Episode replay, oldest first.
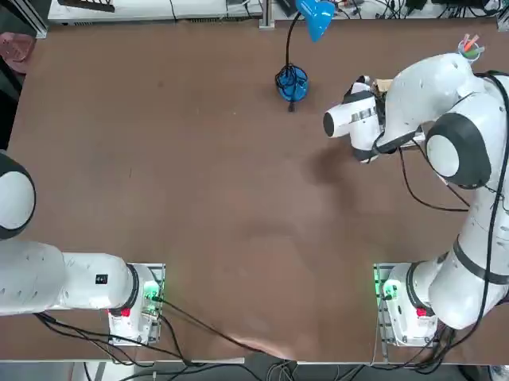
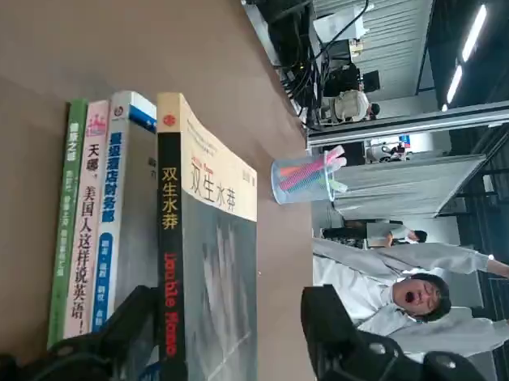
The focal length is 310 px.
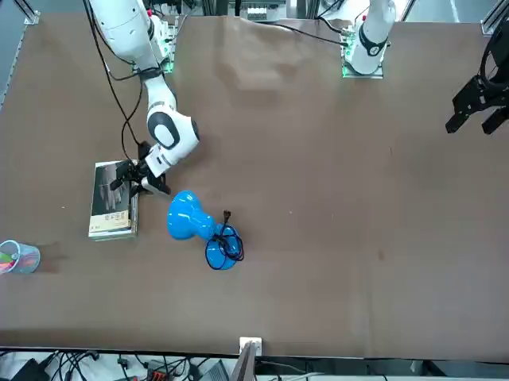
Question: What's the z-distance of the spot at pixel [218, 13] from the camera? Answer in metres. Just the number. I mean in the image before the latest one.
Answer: 0.40

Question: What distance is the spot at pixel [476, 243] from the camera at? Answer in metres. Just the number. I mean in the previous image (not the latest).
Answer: 5.64

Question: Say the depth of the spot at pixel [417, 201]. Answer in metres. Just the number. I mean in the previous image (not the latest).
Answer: 5.61

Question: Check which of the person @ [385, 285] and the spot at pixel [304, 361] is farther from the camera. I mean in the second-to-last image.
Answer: person @ [385, 285]

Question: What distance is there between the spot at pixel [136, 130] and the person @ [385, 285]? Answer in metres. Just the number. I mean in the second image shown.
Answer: 1.20

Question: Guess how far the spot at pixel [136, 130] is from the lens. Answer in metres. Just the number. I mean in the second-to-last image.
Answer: 0.18

